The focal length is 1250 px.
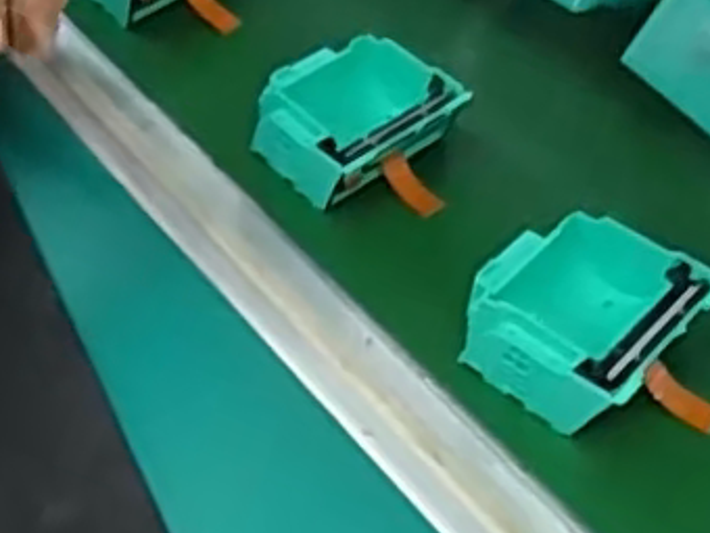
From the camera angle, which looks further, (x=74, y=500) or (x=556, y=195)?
(x=556, y=195)

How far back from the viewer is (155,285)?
0.515 meters

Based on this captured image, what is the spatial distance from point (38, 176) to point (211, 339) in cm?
12.5

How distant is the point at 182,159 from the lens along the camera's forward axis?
57.2cm

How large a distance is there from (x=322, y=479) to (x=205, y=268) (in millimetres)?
117

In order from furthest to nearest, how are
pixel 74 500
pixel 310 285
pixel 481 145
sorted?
1. pixel 481 145
2. pixel 310 285
3. pixel 74 500

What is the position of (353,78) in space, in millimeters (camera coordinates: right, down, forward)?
(-1, -85, 562)

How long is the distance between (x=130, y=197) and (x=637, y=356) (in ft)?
0.771

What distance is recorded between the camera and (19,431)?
46.5 centimetres

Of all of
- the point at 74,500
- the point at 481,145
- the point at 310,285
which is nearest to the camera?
the point at 74,500

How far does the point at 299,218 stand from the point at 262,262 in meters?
0.033

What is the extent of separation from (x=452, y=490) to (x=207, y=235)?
0.533ft

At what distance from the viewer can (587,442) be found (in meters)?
0.464

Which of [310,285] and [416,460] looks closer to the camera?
[416,460]

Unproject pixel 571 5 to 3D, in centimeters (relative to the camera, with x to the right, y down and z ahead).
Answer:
(10.5, -12.7, 60.4)

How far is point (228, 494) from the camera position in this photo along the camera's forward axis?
0.447 m

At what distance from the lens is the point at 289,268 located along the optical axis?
0.524 meters

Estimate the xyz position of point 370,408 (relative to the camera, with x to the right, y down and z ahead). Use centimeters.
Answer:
(0.6, 5.3, 47.0)

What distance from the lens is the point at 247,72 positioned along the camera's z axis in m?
0.618

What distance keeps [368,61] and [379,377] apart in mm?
160

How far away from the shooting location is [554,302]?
1.608 feet

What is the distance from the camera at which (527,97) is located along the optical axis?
602 millimetres

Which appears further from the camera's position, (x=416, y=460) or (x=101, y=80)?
(x=101, y=80)
